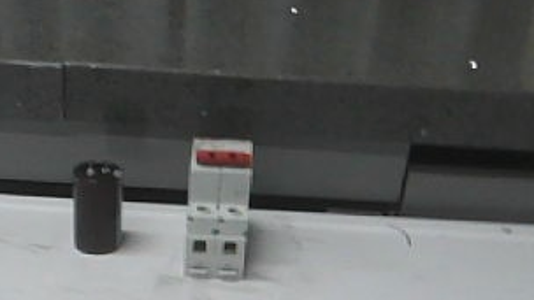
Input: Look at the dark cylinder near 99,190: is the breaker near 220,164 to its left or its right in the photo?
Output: right
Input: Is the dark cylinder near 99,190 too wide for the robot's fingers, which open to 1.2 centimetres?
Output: Yes.
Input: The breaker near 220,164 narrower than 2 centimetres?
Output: No.
